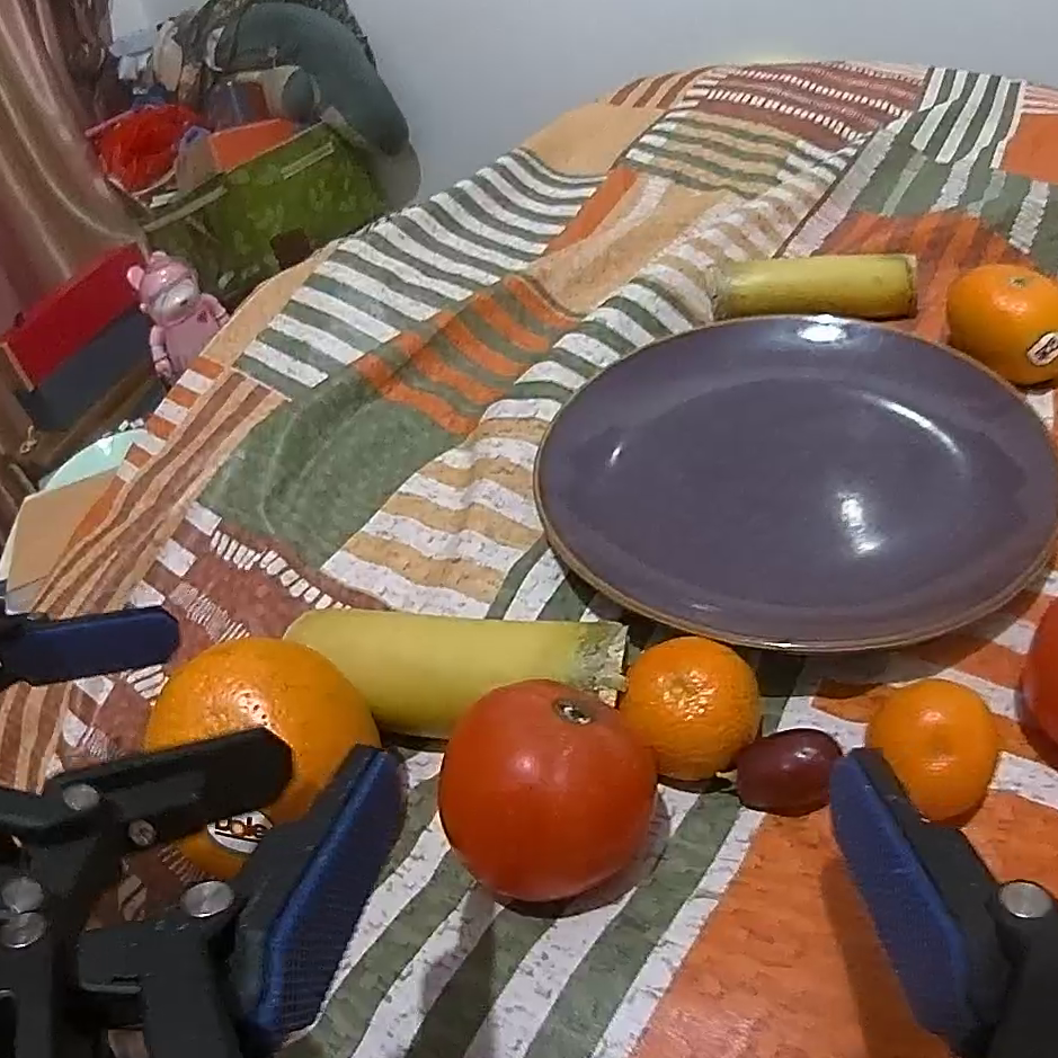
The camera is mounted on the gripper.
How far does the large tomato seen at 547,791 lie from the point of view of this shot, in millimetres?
132mm.
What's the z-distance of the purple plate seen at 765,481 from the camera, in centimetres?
24.8cm.
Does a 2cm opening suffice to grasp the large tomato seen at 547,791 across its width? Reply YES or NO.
NO.
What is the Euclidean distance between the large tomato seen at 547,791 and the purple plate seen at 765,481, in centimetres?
15.5cm.
